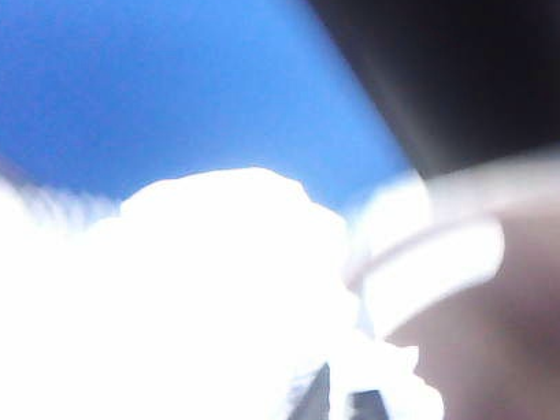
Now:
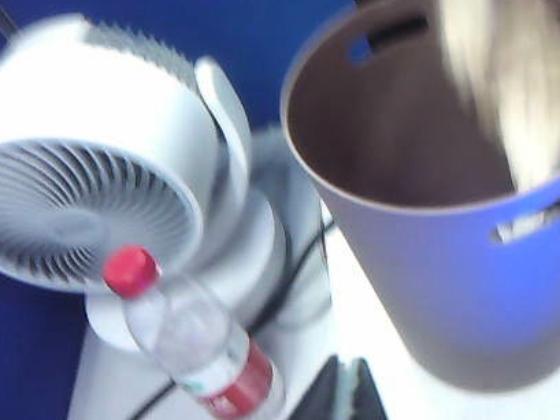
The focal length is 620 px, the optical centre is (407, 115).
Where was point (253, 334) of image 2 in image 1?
out of view
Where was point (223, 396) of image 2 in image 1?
out of view
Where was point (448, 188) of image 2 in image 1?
out of view
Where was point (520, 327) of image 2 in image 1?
out of view
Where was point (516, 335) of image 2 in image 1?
out of view
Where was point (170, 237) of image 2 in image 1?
out of view
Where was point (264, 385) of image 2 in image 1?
out of view
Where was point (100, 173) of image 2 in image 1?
out of view
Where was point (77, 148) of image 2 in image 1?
out of view
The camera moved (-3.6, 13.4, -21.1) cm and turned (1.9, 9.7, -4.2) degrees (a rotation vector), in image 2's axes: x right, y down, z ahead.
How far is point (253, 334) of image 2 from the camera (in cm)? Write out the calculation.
In image 1: out of view, so can't triangulate
Depth by eye ≈ 63.2 cm
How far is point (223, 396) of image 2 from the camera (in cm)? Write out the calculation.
In image 1: out of view, so can't triangulate
Depth by eye ≈ 50.7 cm
